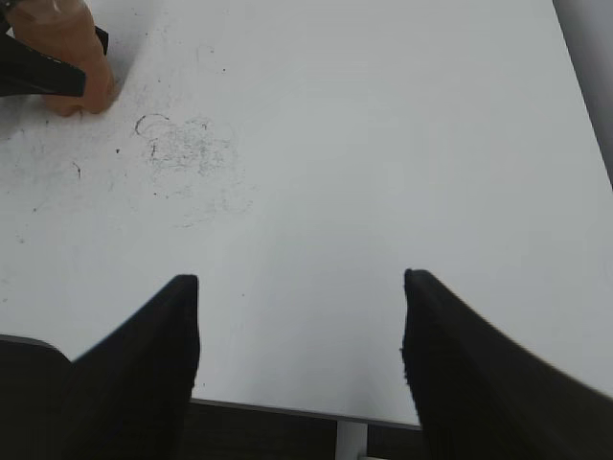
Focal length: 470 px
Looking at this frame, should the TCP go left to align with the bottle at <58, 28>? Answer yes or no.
Yes
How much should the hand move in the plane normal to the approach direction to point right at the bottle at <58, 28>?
16.9 cm to the left; 5.3 cm up
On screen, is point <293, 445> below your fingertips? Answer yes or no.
Yes
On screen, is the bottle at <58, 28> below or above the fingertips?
Above
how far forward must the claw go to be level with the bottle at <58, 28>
About 26.6 cm
